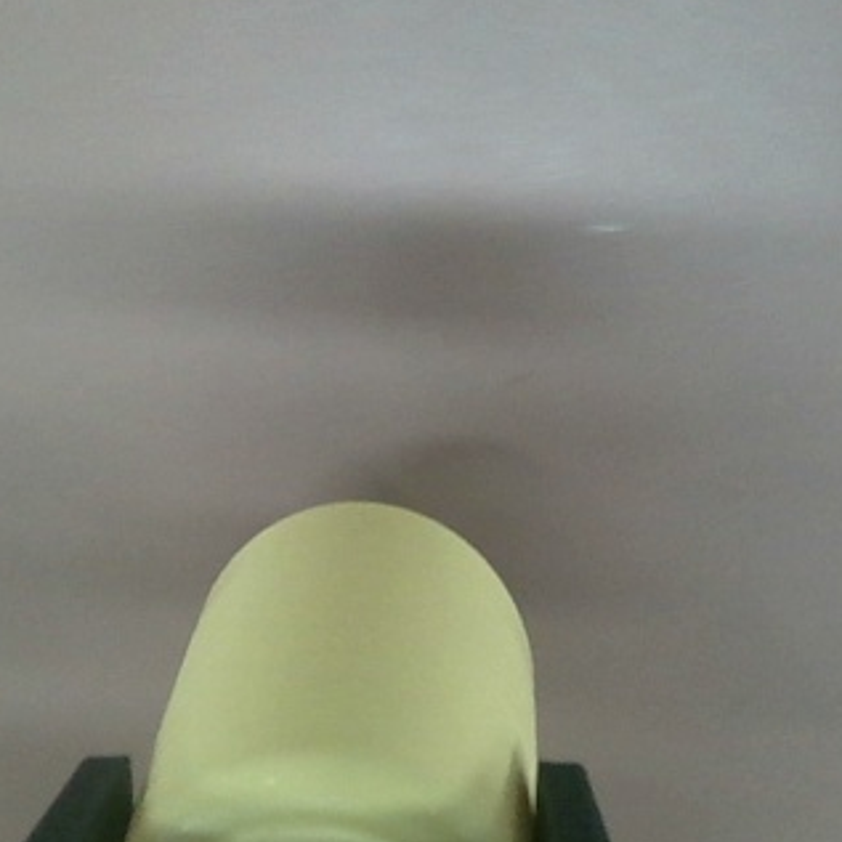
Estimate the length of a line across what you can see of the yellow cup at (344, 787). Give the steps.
Actual size: about 5.4 cm
Endpoints: (150, 787), (532, 787)
Size in the image = 532 - 150 = 382 px
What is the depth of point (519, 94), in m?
0.284
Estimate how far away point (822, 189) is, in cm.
28.3
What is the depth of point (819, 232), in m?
0.286
